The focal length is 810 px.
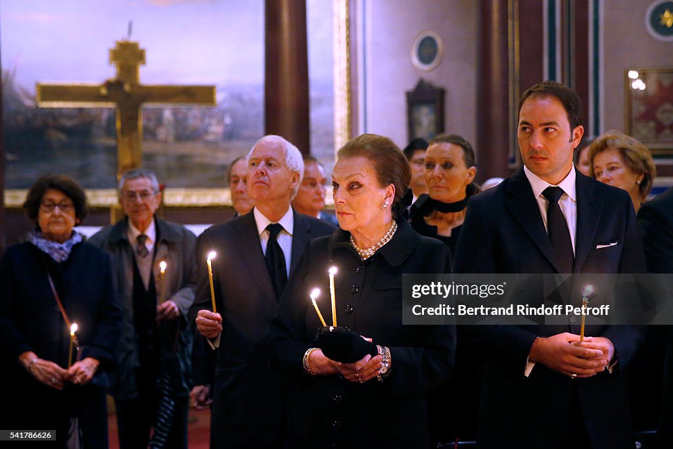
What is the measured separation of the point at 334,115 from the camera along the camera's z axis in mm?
12031

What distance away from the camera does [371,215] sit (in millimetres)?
2783

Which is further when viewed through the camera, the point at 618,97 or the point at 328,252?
the point at 618,97

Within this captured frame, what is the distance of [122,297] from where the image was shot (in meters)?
5.02

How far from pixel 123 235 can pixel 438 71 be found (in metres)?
7.26

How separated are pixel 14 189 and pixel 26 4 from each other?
2.54 meters

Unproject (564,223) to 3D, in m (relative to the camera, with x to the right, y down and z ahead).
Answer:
(0.82, 0.00, 2.89)

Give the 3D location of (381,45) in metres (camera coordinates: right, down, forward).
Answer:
(0.67, -2.68, 12.05)

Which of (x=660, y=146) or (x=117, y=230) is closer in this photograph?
(x=117, y=230)

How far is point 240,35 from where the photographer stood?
454 inches

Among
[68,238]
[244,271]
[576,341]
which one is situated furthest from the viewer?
[68,238]

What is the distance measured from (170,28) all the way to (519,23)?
4.78 metres

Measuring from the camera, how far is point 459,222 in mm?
4281

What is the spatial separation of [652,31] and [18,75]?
8193 mm

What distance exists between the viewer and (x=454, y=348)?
272cm

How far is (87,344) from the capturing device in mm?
4242

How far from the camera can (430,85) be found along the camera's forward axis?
11.4m

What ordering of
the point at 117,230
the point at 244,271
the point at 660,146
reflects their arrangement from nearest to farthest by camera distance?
the point at 244,271, the point at 117,230, the point at 660,146

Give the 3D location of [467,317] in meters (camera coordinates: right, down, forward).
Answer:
(0.48, 0.34, 2.95)

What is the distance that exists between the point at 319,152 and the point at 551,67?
141 inches

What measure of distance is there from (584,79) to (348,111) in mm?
3580

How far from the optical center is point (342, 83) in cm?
1214

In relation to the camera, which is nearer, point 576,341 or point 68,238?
point 576,341
